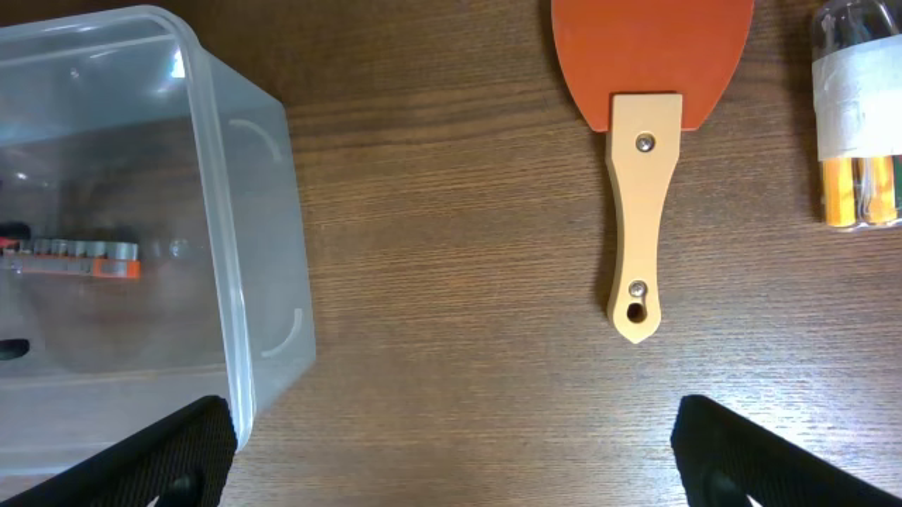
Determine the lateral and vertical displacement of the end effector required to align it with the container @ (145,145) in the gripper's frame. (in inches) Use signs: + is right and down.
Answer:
-7.6, -0.5
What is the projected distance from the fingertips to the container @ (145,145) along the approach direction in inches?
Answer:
8.6
